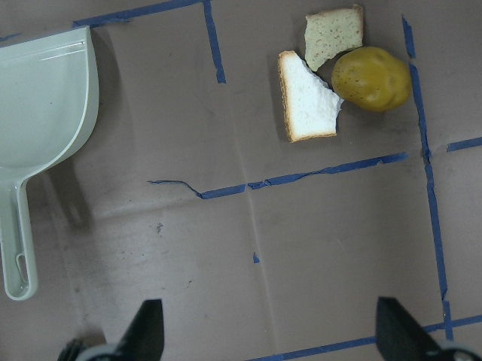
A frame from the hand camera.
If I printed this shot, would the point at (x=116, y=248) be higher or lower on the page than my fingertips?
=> higher
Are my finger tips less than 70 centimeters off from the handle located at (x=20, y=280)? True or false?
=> true
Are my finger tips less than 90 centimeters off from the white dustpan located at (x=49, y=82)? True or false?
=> true
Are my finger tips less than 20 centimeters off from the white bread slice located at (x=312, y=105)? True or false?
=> false
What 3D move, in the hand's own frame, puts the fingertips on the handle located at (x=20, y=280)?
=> left: 25.4 centimeters, down: 7.5 centimeters, forward: 21.1 centimeters
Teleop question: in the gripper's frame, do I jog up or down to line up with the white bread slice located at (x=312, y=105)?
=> up
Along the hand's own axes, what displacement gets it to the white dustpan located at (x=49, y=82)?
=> left: 25.3 centimeters, up: 14.9 centimeters, forward: 29.2 centimeters
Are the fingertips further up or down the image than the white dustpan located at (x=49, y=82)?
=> down
